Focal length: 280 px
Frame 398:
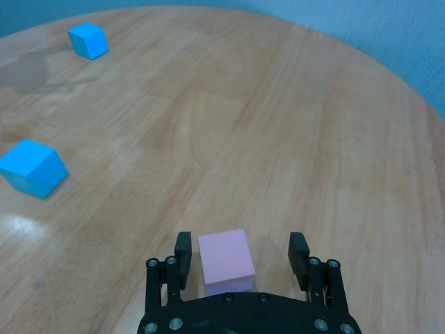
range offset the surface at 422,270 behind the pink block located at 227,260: 3.1 centimeters
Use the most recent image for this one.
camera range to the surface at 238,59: 37.2 centimeters
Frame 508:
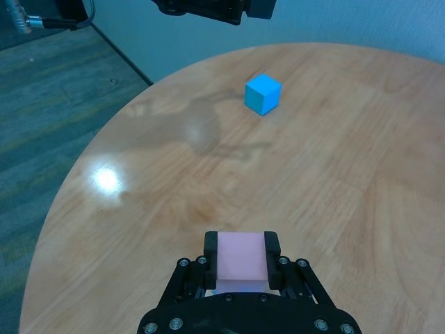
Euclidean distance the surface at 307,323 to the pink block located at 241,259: 6.4 centimeters
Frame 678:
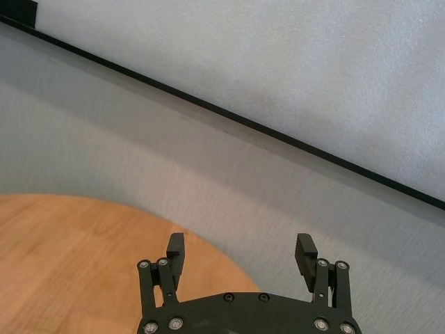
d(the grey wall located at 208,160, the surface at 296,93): 18.8 centimeters
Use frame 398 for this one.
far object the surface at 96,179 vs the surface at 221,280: The surface at 96,179
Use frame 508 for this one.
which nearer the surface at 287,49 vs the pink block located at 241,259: The pink block located at 241,259
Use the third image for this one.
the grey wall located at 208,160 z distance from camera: 49.8 centimeters
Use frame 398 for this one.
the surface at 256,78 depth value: 34.4 centimeters
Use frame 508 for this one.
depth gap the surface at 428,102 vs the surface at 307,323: 24.9 centimeters
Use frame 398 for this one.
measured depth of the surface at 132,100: 30.5 centimeters
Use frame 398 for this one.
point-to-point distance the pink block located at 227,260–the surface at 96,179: 13.9 centimeters
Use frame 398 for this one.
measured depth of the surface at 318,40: 41.8 centimeters
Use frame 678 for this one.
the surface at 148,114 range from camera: 50.6 centimeters
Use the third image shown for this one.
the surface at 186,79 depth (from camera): 45.2 centimeters
